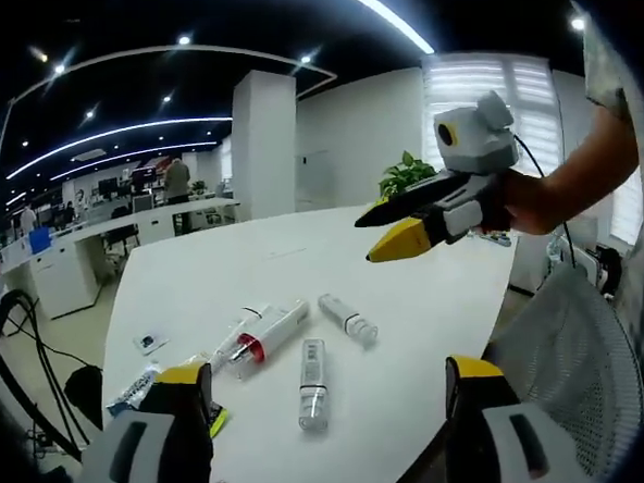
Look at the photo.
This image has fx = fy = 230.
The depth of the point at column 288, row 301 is 0.419m.
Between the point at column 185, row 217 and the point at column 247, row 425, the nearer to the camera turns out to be the point at column 247, row 425.
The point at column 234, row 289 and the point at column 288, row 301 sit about 0.134m from each other.
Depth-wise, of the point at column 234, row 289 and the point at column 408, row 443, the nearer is the point at column 408, row 443.
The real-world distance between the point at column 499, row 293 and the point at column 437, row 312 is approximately 0.205m.
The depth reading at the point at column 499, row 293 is 0.401m.
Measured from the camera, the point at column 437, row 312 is 0.360m away.
